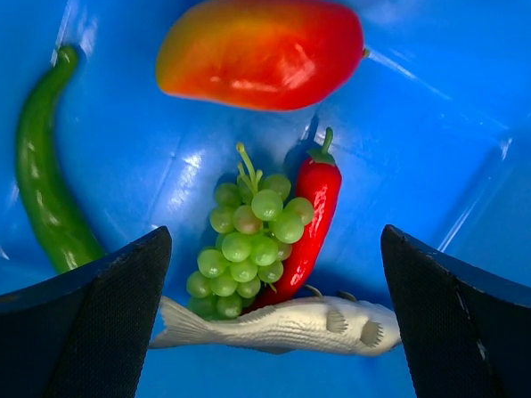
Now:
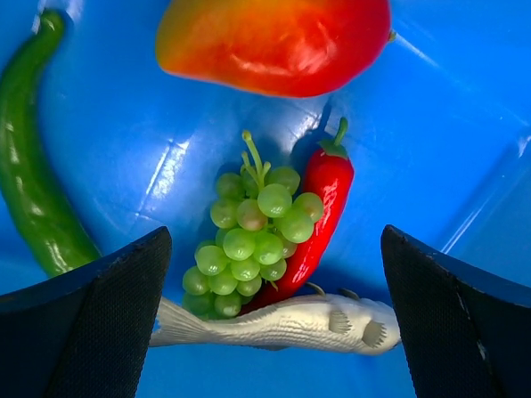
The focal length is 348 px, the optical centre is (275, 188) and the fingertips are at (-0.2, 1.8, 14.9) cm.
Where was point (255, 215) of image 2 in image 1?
[249, 218]
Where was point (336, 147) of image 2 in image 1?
[323, 155]
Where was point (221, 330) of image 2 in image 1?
[222, 330]
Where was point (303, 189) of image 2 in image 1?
[295, 195]
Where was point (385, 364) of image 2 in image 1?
[386, 365]
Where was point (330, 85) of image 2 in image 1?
[312, 98]
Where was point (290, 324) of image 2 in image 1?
[289, 324]
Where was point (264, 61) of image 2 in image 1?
[250, 80]
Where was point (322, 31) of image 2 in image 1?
[300, 51]
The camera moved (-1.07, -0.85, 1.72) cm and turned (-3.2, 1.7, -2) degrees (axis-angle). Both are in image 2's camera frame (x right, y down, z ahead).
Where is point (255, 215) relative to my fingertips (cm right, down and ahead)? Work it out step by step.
Match in image 1: (249, 218)
Lens distortion: small, but the parallax is too slight for a reliable depth
Depth ~ 18.9 cm
Right of the camera = (x - centre x) * depth / focal length = (255 - 275) * 18.9 / 348 = -1.1 cm
Down from the camera = (y - centre y) * depth / focal length = (215 - 188) * 18.9 / 348 = 1.5 cm
From the fingertips = (right, down, depth) - fingertips = (-1.1, 1.5, 18.9) - (-0.2, 1.8, 14.9) = (-0.9, -0.3, 4.0) cm
Between the fingers? no
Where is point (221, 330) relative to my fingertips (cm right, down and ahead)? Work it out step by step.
Match in image 1: (222, 330)
Lens distortion: small
Corrected for the turn = (222, 330) rotated by (3.2, -1.7, 2) degrees = (208, 306)
Shift in y = 306 - 330 = -24 px
Pixels from centre = 306 - 188 = 118 px
Depth = (focal length * move down - pixels from centre * move ahead) / shift = (348 * (-0.85) - 118 * 1.72) / (-24) = (-295.8 - 202.96) / (-24) = -498.76 / (-24) = 20.8 cm
Right of the camera = (x - centre x) * depth / focal length = (221 - 275) * 20.8 / 348 = -3.2 cm
Down from the camera = (y - centre y) * depth / focal length = (330 - 188) * 20.8 / 348 = 8.5 cm
From the fingertips = (right, down, depth) - fingertips = (-3.2, 8.5, 20.8) - (-0.2, 1.8, 14.9) = (-3.0, 6.7, 5.9) cm
Between the fingers? no
